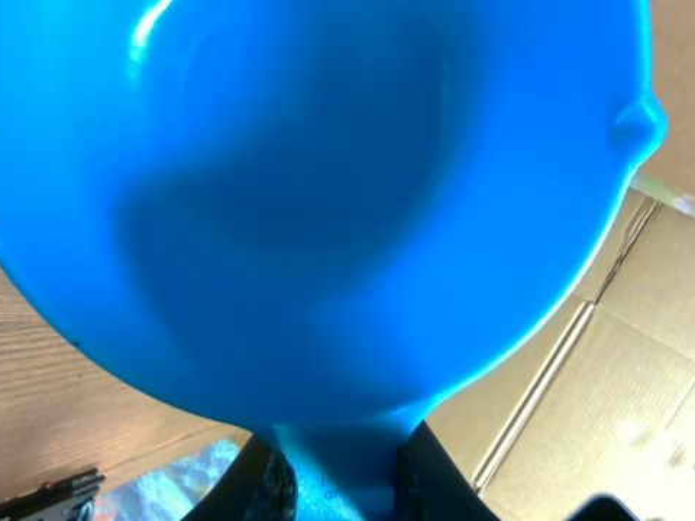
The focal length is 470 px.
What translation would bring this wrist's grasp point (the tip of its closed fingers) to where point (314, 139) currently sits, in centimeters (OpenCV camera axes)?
(-0.7, -6.0, 0.5)

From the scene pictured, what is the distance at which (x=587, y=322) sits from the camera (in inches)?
30.89

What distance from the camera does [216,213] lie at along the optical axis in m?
0.095

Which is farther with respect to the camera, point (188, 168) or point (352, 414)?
point (188, 168)

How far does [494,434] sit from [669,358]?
1.006ft

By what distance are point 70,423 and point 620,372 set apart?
0.781 metres

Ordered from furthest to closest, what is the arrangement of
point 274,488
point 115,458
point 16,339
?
point 115,458 → point 16,339 → point 274,488

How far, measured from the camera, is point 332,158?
100 mm

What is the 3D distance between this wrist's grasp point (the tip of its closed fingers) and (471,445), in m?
0.804

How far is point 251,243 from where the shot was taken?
9.5 cm

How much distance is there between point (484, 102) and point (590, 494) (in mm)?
861

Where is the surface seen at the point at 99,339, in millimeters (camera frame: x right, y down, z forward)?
(-38, 12, 72)

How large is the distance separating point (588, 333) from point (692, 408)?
0.185 meters

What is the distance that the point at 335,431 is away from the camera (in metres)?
0.072

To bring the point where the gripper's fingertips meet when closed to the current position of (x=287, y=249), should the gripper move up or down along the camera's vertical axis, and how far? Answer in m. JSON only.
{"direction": "up", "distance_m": 0.036}

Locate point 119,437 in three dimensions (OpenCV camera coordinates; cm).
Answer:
(-27.6, 21.5, 56.9)

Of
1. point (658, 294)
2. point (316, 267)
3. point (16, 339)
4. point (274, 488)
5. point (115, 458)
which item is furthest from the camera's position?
point (658, 294)

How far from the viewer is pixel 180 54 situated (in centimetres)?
9.6

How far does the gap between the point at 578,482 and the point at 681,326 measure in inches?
11.92

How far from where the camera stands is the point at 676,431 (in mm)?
725

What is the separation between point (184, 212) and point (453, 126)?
0.180ft

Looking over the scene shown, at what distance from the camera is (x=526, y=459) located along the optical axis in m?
0.785

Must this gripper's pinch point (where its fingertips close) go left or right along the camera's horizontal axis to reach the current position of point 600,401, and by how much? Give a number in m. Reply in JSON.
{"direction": "right", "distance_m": 0.415}

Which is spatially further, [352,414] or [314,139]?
[314,139]

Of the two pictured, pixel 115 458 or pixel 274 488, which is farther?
pixel 115 458

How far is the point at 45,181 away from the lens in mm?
78

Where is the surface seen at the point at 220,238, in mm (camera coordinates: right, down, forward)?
(-25, -4, 93)
